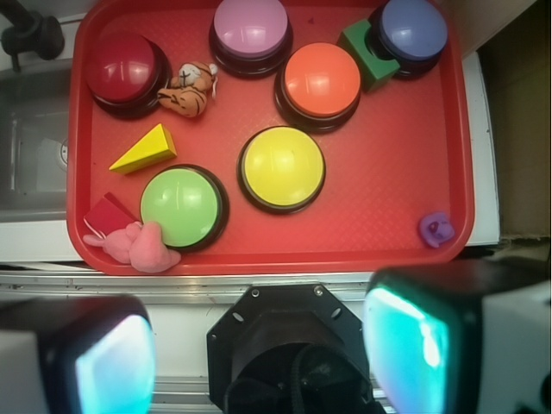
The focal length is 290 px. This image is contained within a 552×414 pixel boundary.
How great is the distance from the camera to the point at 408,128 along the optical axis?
291 millimetres

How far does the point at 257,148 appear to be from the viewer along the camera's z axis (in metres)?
0.256

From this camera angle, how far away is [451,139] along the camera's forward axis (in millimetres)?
288

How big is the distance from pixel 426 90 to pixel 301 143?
16.1cm

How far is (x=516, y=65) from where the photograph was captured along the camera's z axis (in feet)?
0.854

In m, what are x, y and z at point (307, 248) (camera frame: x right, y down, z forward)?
(0.045, 0.037, 0.283)

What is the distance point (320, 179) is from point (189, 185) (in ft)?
0.387

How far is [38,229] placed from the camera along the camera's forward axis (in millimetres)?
282

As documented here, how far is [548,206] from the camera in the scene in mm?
243

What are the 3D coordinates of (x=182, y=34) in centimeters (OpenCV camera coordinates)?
(-8.5, -18.7, 29.2)

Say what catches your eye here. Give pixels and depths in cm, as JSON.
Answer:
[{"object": "pink-lilac button", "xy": [251, 28], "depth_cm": 25.8}, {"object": "pale green button", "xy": [180, 203], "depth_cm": 25.0}, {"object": "green block", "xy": [362, 52], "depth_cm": 26.5}, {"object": "orange striped plush", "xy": [187, 90], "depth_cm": 26.0}, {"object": "pink plush", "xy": [139, 246], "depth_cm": 23.6}, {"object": "orange button", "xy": [320, 80], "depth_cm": 25.7}]

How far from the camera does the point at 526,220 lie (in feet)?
0.874

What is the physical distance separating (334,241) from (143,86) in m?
0.235

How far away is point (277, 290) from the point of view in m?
0.261

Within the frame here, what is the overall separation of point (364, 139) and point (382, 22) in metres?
0.111
